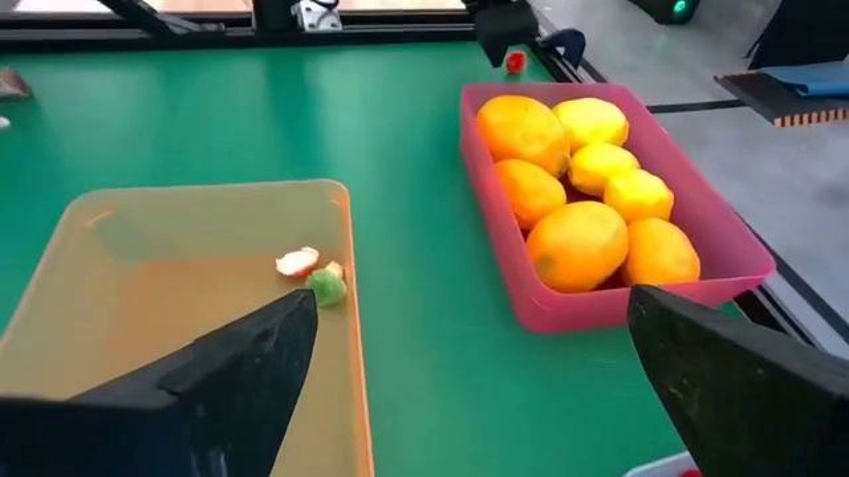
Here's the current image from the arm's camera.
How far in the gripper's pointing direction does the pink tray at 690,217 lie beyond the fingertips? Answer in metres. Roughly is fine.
about 0.26 m
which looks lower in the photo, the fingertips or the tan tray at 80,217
the fingertips
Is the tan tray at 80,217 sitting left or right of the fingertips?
left
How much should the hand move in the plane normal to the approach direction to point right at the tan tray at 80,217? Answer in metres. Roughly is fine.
left 0.24 m / down 0.03 m
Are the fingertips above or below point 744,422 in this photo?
above
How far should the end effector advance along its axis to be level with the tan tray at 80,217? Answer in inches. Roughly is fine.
about 7 in
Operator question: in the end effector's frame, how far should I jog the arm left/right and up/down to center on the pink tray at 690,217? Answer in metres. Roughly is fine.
right 0.22 m / down 0.06 m
